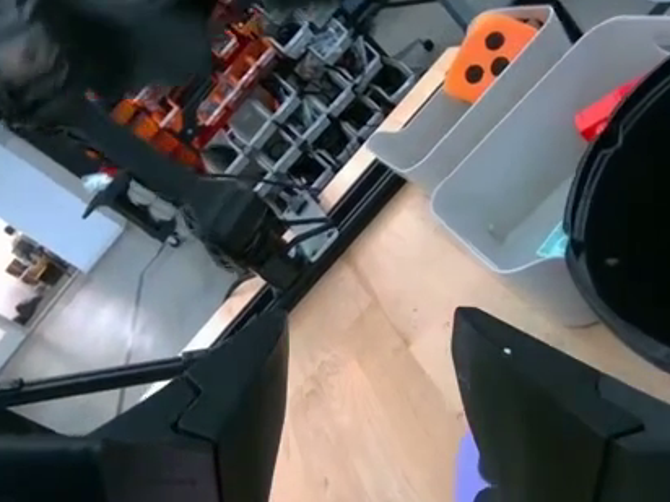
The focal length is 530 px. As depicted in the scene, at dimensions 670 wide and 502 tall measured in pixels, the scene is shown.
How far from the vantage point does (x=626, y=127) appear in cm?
24.2

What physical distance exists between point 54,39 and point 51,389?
51.5 centimetres

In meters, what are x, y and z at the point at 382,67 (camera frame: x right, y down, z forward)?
(0.201, -0.774, 2.195)

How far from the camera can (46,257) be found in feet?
14.912

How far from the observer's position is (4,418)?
60.3 centimetres

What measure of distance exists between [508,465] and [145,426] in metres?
0.055

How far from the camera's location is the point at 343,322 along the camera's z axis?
55.7 centimetres

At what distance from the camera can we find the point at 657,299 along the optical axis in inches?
9.33

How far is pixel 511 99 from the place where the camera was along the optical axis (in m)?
0.456

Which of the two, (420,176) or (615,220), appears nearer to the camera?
(615,220)

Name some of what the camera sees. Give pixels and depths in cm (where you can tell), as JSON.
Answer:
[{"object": "orange die", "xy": [498, 56], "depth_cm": 46.9}, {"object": "red block", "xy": [604, 111]}]

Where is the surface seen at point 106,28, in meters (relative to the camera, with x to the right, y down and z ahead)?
(-0.096, -0.094, 0.215)

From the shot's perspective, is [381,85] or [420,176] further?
[381,85]

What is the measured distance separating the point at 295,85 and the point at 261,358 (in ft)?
7.237

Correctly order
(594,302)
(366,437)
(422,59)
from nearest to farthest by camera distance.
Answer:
(594,302) → (366,437) → (422,59)

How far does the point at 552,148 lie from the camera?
0.426 m

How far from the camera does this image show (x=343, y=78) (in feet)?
7.105

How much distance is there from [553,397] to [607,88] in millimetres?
417
